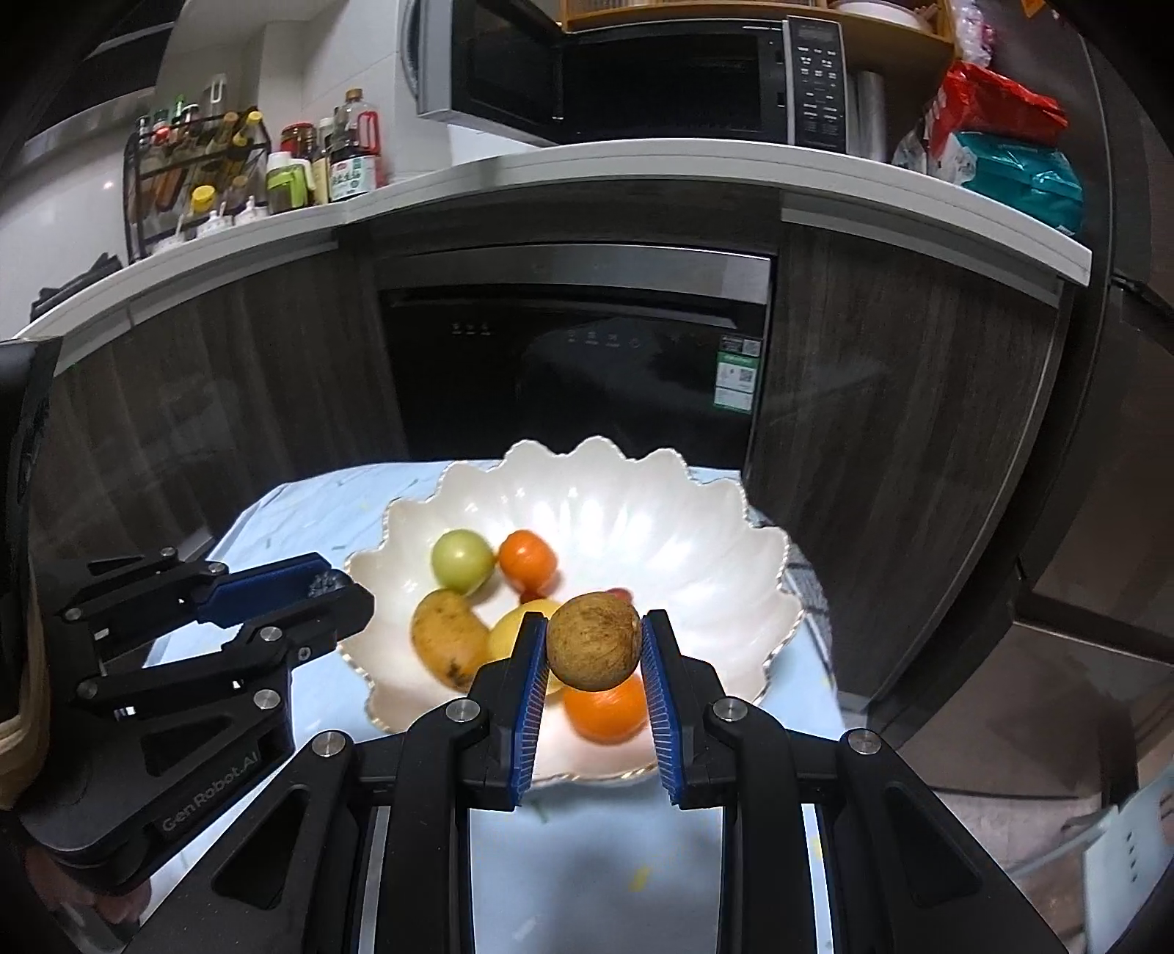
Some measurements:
If the big yellow fruit near <499, 630> were pushed to the white scalloped bowl near <621, 521>, would it move closer to the viewer or farther from the viewer?
Answer:
farther
Is the small brown longan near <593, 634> too wide for the jaws at an opening of 0.4 in?
Answer:
yes
Destination is the small brown longan. Moving the white scalloped bowl near <621, 521> there: closer to the camera or farther from the camera?
Answer:
closer
